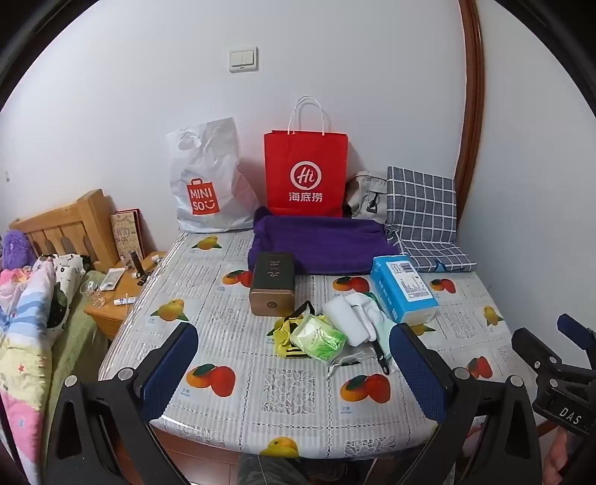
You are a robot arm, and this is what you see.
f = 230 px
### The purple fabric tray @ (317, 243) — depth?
Approximately 61.6 centimetres.

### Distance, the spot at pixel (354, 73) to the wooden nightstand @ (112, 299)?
Approximately 112.0 centimetres.

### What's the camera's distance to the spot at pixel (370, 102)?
Approximately 57.5 centimetres.

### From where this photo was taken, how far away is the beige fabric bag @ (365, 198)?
Approximately 66.2 centimetres.

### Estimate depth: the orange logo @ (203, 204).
Approximately 56.7 centimetres.

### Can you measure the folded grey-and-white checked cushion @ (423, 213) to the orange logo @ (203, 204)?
Approximately 62.9 centimetres.

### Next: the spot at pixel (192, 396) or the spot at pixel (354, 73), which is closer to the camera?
The spot at pixel (192, 396).

